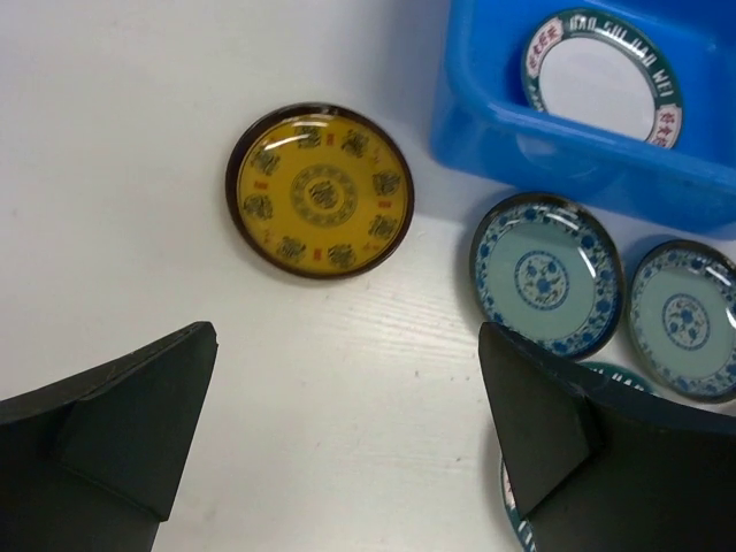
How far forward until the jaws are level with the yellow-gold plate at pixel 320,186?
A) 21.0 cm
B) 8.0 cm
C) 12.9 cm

A

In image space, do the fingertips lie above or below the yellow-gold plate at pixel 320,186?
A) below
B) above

A

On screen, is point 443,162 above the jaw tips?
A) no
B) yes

B

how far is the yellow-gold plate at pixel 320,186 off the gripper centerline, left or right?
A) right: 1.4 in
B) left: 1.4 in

B

